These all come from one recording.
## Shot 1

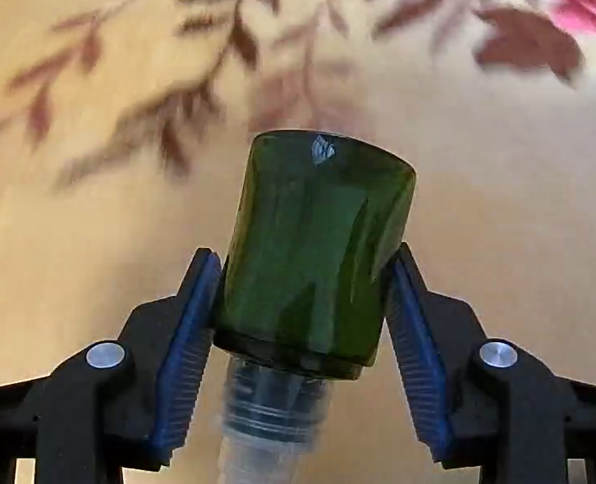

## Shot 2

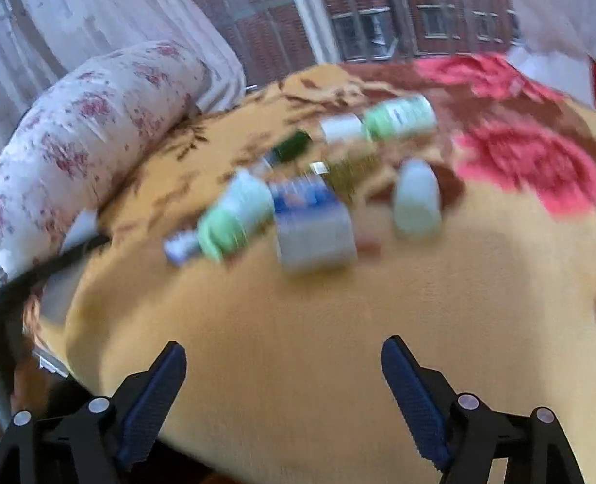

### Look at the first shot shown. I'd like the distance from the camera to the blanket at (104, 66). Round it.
Roughly 0.28 m.

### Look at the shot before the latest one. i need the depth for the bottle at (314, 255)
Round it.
Approximately 0.10 m.

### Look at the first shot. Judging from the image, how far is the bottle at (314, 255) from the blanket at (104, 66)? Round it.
Just about 0.24 m.

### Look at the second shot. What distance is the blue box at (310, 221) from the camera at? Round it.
About 0.19 m.

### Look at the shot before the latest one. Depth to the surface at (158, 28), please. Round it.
0.30 m from the camera.

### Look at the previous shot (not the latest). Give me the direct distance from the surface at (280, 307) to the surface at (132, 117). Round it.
It's about 0.20 m.

